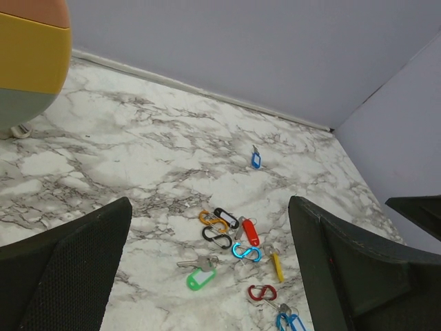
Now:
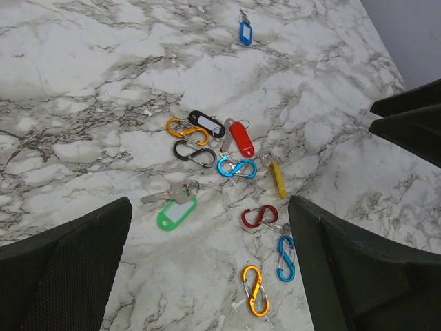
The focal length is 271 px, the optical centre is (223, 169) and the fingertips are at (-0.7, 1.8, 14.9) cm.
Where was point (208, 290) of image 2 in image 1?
out of view
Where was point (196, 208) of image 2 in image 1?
[214, 277]
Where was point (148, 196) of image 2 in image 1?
[182, 261]
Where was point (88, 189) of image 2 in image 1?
[144, 250]
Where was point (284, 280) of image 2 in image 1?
out of view
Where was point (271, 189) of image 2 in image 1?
[272, 274]
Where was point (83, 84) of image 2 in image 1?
[149, 181]
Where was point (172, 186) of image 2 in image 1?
[199, 257]
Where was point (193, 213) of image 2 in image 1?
[213, 281]
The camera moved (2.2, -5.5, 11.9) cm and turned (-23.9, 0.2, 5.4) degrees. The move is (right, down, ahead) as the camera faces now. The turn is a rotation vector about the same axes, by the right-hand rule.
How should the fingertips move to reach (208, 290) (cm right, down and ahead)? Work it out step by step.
Match in image 1: out of view, so can't triangulate
Depth by eye ≈ 26.3 cm
Right of the camera ≈ -1.4 cm
Down from the camera ≈ 11.9 cm
Offset = (right, down, depth) - fingertips = (-1.4, 11.9, 26.3) - (-0.7, 1.8, 14.9) = (-0.7, 10.1, 11.4) cm
If I closed now, would that point be between the fingertips? no
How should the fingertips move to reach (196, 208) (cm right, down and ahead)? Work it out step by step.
Match in image 1: (214, 277)
Lens distortion: small
Without the rotation = (214, 277) rotated by (23.9, -0.2, -5.4) degrees = (218, 159)
Parallax in y = 159 - 208 = -49 px
Pixels from centre = 159 - 169 = -10 px
Depth = (focal length × move down - pixels from centre × move ahead) / parallax = (271 × (-5.5) - (-10) × 11.9) / (-49) = (-1490.5 - (-119)) / (-49) = -1371.5 / (-49) = 28.0 cm
Right of the camera = (x - centre x) × depth / focal length = (196 - 223) × 28.0 / 271 = -2.8 cm
Down from the camera = (y - centre y) × depth / focal length = (208 - 169) × 28.0 / 271 = 4.0 cm
Offset = (right, down, depth) - fingertips = (-2.8, 4.0, 28.0) - (-0.7, 1.8, 14.9) = (-2.1, 2.2, 13.1) cm
If I closed now, would that point be between the fingertips? no
